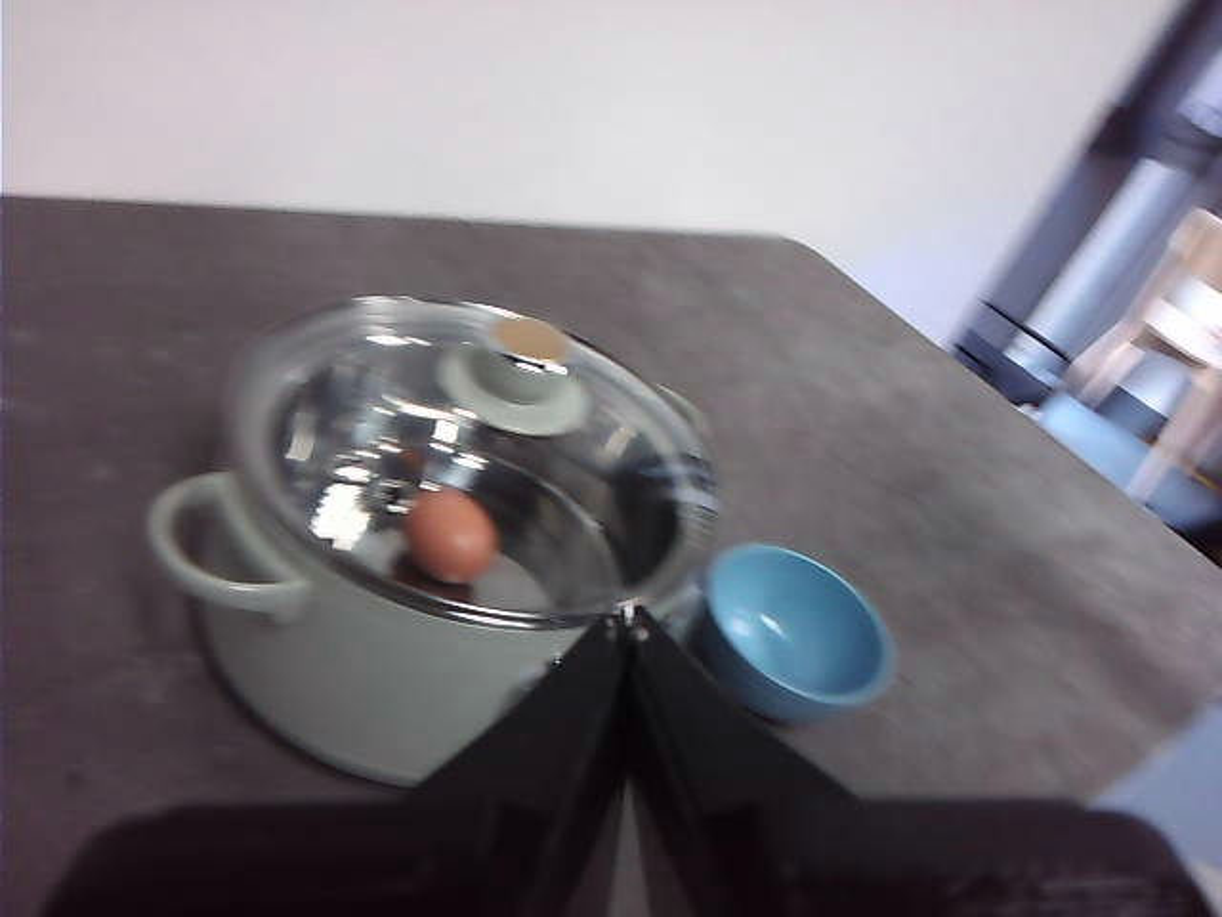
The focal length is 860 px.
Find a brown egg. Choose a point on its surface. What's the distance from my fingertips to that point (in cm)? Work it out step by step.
Where the fingertips would meet: pixel (624, 634), depth ≈ 13.3 cm
Brown egg: pixel (451, 533), depth ≈ 46.7 cm
Ahead = object depth - fingertip depth = 46.7 - 13.3 = 33.4 cm
Right of the fingertips ≈ -9.3 cm
Down from the fingertips ≈ 1.3 cm
Total distance = √(ahead² + right² + down²) = √(33.4² + (-9.3)² + 1.3²) = 34.7 cm
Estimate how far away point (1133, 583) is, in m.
0.81
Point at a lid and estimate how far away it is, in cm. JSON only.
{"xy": [379, 402], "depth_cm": 47.7}
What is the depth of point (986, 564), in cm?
74.6
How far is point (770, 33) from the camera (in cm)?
104.9
